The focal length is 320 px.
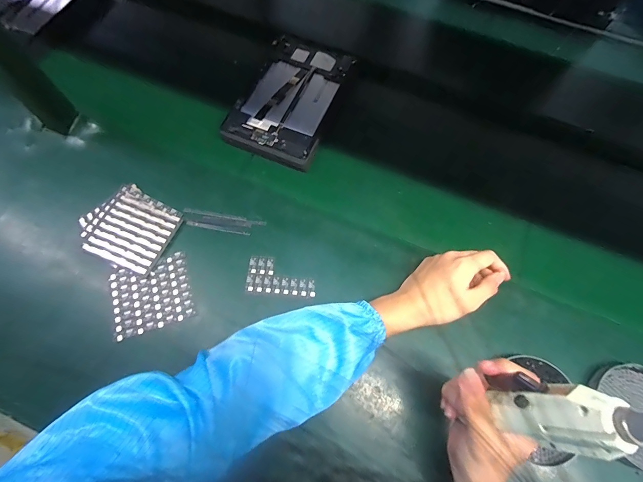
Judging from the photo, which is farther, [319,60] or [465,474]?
[319,60]

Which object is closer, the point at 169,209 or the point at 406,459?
the point at 406,459

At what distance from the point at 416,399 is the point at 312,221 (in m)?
0.27

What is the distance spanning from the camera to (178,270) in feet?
1.47

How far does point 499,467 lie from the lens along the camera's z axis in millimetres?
278

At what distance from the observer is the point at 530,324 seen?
0.43m

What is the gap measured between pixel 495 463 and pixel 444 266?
0.20m

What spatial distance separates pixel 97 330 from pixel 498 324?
1.733ft

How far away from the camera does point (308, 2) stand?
0.86 meters

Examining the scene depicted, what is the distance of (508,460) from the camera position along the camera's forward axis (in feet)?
0.91

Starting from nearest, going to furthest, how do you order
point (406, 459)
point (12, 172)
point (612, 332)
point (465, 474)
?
point (465, 474) < point (406, 459) < point (612, 332) < point (12, 172)

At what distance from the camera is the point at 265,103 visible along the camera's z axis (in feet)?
1.79

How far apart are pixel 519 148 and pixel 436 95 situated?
17.6cm

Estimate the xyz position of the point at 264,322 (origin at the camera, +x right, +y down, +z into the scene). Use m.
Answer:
(-0.065, 0.094, 0.371)

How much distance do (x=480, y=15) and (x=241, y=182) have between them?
62.9 cm

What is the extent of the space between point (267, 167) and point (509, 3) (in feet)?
2.02

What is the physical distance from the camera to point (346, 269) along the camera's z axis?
1.473 feet

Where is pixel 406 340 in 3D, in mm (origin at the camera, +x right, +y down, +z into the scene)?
(109, 128, 414)

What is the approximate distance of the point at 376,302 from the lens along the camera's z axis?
411mm

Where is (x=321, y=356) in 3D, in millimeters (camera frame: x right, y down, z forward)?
(0, 124, 347)

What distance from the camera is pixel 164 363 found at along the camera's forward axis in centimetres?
39.1

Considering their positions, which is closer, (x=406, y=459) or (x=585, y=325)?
(x=406, y=459)

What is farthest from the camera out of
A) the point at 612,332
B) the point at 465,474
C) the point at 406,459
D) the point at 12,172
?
the point at 12,172
